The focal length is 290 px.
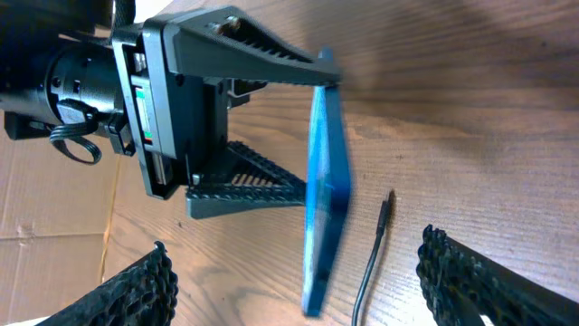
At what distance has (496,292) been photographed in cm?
7.0

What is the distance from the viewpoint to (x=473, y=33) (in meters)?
0.225

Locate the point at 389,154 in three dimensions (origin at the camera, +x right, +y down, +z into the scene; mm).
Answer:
(91, -7, 261)

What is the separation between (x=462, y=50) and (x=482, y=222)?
0.434ft

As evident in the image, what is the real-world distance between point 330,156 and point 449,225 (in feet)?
0.565

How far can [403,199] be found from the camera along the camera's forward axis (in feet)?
0.808

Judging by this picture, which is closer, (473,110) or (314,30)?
(473,110)

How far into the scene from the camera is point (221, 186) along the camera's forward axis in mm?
185

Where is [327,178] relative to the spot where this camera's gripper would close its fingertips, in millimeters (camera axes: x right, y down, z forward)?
(12, -30, -7)

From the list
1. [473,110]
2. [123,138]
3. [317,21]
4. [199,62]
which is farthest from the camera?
[317,21]

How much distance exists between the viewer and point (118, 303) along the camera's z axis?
68 millimetres

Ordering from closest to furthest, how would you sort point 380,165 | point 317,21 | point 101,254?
point 380,165
point 317,21
point 101,254

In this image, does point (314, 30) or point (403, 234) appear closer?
point (403, 234)

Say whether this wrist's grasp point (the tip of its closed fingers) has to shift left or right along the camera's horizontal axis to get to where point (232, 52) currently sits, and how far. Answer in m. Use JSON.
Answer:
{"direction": "left", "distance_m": 0.024}

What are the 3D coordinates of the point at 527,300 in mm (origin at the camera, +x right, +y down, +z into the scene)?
(53, 30, 63)

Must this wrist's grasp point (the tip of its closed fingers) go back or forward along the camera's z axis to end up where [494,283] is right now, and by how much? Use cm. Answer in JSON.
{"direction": "back", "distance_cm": 2.3}

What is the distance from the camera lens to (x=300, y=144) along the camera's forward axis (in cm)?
33.8

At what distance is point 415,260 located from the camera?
233mm

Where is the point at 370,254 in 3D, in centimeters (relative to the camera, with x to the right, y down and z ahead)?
(7.5, 8.3, 26.1)

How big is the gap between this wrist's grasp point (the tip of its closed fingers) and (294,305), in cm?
25.0

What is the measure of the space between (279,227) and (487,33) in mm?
269

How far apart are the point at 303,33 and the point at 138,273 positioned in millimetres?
345

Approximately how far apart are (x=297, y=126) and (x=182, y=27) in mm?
233

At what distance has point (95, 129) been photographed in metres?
0.163

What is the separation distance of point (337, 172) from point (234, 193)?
104 millimetres

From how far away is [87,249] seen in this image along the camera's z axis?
774 mm

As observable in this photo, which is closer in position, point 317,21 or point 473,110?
point 473,110
